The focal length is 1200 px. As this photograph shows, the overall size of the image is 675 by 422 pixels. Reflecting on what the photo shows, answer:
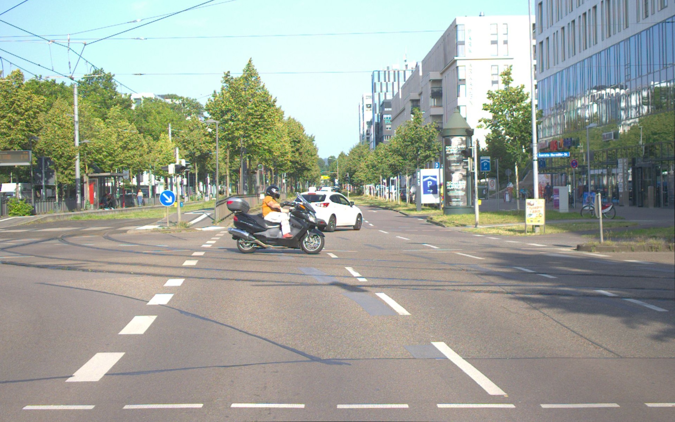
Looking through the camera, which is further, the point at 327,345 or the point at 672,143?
the point at 672,143

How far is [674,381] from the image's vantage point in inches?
366

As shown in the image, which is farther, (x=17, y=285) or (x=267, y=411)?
(x=17, y=285)

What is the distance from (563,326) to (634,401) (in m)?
4.21

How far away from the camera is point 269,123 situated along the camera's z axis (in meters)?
75.0

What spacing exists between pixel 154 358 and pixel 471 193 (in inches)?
1958

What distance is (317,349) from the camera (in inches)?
438

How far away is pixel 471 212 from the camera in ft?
195

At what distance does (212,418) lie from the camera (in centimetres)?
786

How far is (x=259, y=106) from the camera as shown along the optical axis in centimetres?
6493

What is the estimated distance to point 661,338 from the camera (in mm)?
11583

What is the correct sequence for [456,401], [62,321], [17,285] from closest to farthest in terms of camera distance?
[456,401] < [62,321] < [17,285]

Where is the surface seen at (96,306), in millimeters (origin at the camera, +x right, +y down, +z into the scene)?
(-2996, 1244, 15087)

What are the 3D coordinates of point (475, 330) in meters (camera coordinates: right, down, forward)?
(1.45, 1.26, 12.45)

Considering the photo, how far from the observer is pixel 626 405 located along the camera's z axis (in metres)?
8.33

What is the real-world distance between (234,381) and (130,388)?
804mm

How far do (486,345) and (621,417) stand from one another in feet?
11.8

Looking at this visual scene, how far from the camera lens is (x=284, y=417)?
7.84m

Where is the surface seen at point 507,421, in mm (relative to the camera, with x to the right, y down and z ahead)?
(1105, 1366, 7727)

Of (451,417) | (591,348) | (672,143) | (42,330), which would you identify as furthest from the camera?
(672,143)

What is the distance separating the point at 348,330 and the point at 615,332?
2.71m

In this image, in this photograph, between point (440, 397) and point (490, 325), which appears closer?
point (440, 397)

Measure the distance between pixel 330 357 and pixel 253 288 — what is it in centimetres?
710
